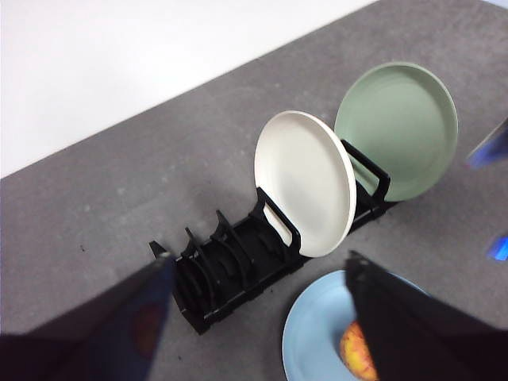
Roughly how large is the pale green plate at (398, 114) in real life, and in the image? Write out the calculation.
True size ≈ 18.7 cm
Edges: (363, 74), (440, 176)
Size in the image = sqrt((440 - 363)^2 + (176 - 74)^2) = 128 px
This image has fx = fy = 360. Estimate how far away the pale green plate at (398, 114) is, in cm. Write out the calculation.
Depth = focal length * true size / size in the image = 360 * 18.7 / 128 = 52.6 cm
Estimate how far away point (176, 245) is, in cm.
58.2
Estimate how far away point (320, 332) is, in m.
0.462
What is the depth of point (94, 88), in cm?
73.1
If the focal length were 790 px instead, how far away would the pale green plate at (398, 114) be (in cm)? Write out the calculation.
Depth = focal length * true size / size in the image = 790 * 18.7 / 128 = 115.4 cm
